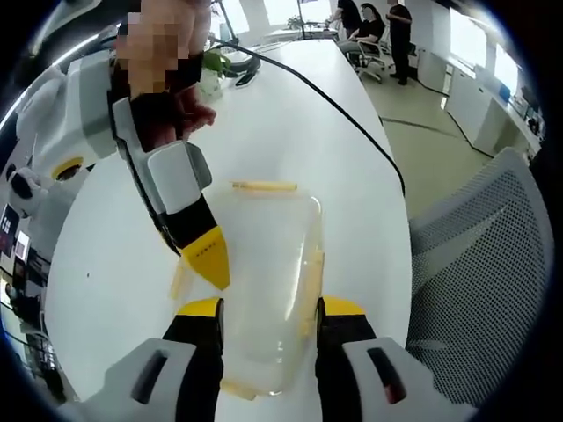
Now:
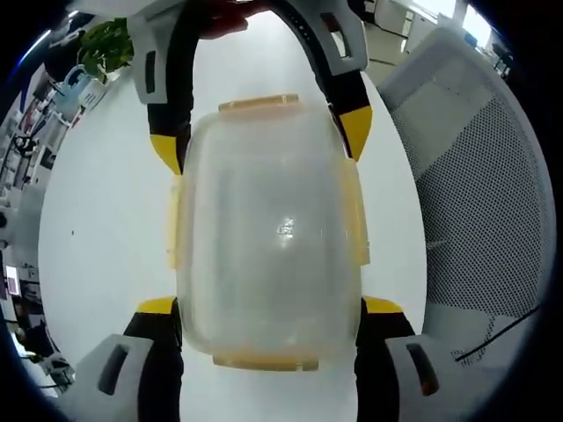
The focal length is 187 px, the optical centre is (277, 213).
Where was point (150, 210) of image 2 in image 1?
[156, 312]
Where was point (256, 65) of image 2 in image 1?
[279, 172]
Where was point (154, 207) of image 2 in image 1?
[159, 311]
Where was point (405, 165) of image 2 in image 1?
[401, 340]
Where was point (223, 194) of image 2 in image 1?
hidden
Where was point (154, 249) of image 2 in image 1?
hidden
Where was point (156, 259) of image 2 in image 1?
hidden
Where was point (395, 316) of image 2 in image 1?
on the gripper
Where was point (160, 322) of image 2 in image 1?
on the gripper
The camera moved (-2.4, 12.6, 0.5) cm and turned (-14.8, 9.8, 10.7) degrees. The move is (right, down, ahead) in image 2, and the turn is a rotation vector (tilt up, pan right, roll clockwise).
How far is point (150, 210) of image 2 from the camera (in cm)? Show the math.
Same point in image 1: (156, 312)
Lens distortion: too large to triangulate
Depth: about 19.3 cm
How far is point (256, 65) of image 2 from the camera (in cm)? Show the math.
Same point in image 1: (279, 172)
Lens distortion: too large to triangulate
Depth: about 24.1 cm
